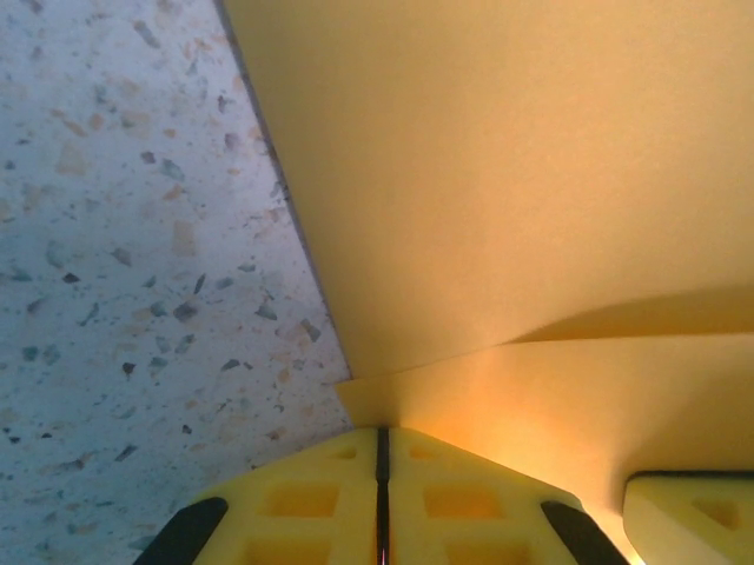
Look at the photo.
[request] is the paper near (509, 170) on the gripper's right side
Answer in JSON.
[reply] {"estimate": true}
